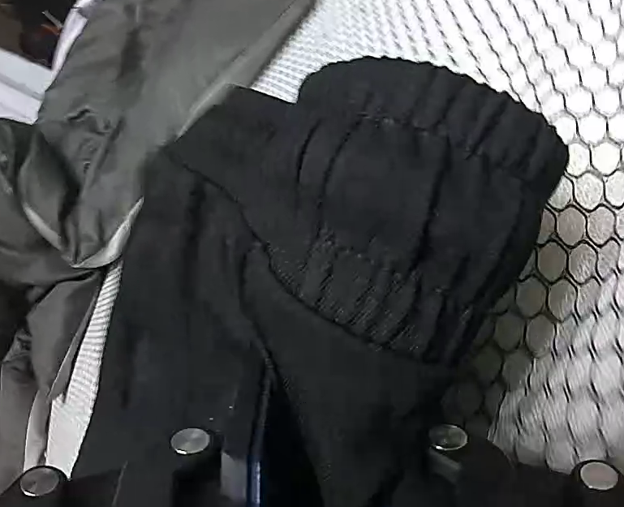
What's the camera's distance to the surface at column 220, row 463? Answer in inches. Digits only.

3.2

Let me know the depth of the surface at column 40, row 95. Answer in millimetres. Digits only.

1327

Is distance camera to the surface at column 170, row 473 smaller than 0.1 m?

yes

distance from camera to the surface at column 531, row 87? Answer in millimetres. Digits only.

134

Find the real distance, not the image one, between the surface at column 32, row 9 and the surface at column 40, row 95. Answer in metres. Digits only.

1.707

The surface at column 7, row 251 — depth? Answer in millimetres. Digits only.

589

